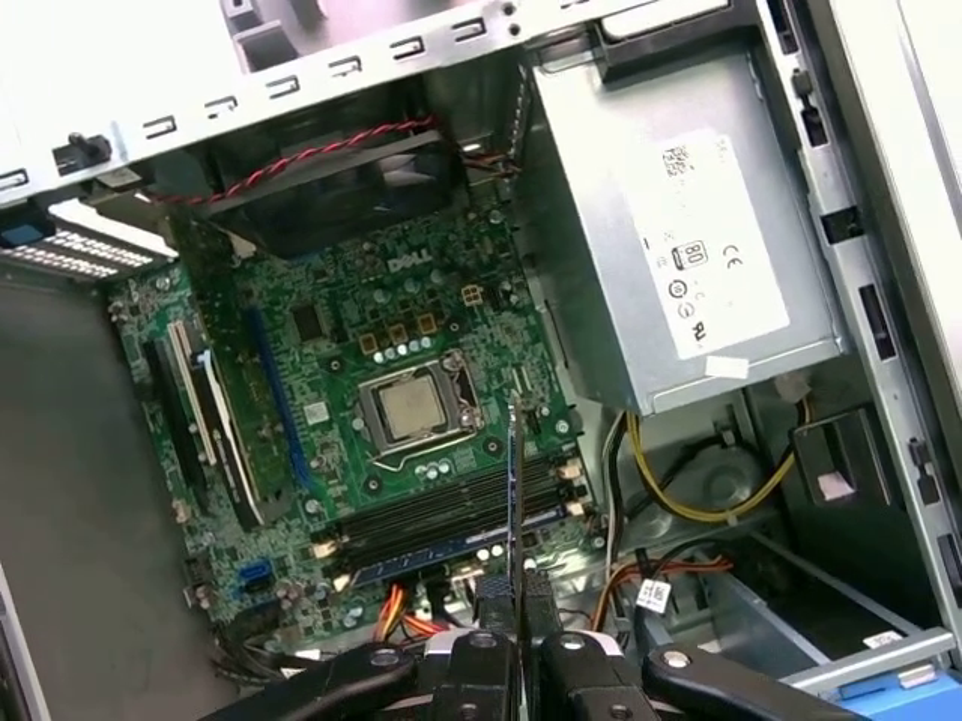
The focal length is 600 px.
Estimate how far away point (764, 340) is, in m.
0.215
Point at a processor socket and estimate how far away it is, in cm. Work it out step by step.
Position in the image: (418, 406)
Edges: (365, 424), (472, 389)
Size in pixels = sqrt((472 - 365)^2 + (424 - 389)^2) = 113 px
Actual size ≈ 6.6 cm
Depth = focal length * actual size / size in pixels = 600 * 6.6 / 113 = 35.0 cm
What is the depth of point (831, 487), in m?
0.219
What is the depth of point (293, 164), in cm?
21.2
